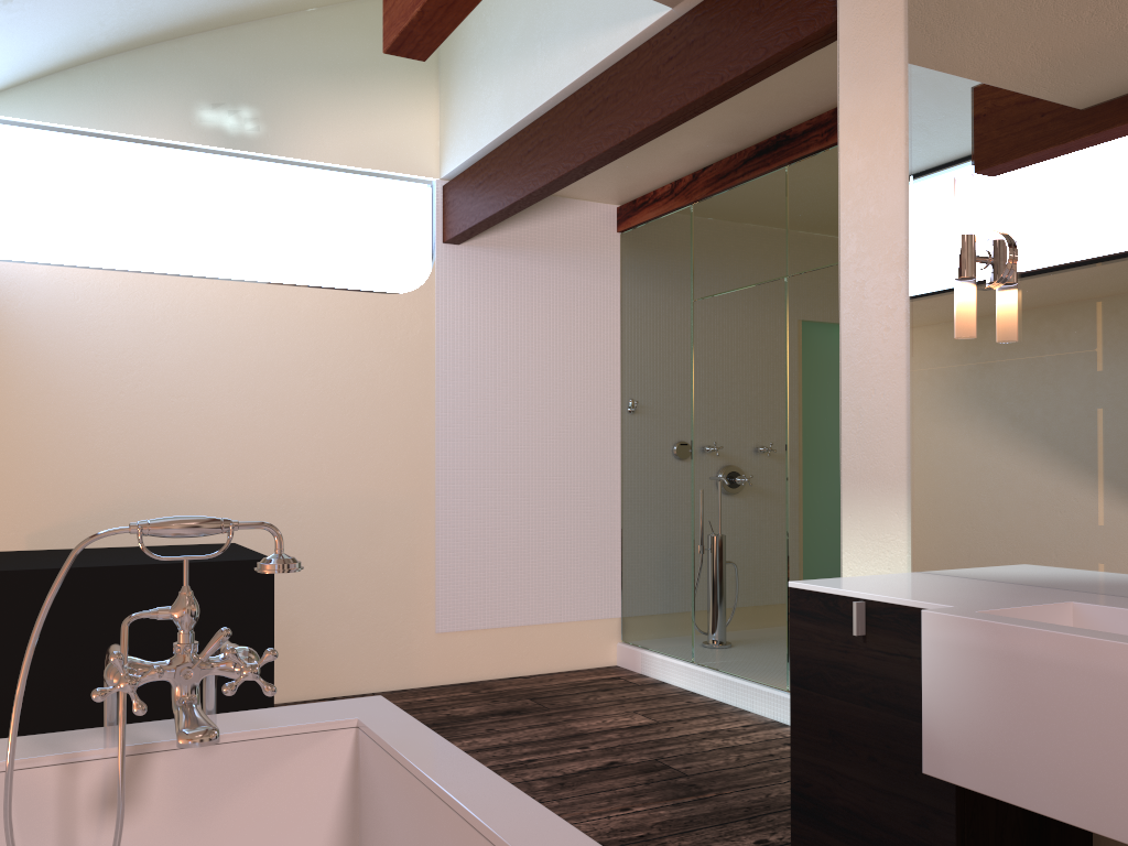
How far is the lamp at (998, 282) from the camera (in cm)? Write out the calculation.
Edge pixels: (999, 232), (999, 343)
Real size ≈ 22.5 cm
Apparent size = 343 − 232 = 111 px
Focal length ≈ 980 px
Depth = focal length × real size ÷ apparent size = 980 × 22.5 ÷ 111 = 198.6 cm
